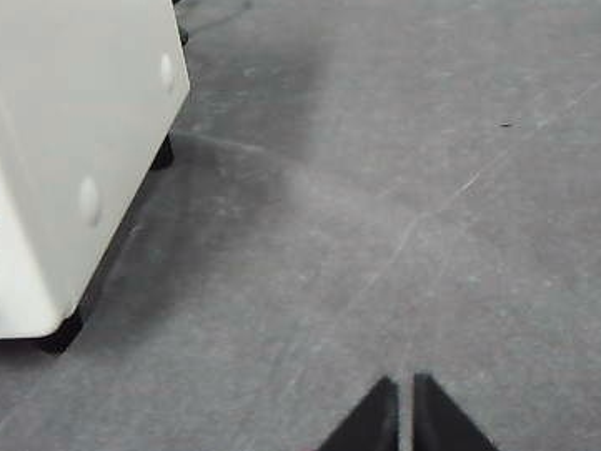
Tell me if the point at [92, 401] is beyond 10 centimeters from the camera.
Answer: Yes
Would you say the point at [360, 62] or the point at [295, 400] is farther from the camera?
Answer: The point at [360, 62].
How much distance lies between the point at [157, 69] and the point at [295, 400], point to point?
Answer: My estimate is 19.1 centimeters.
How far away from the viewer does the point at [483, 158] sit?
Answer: Approximately 40.7 centimeters.
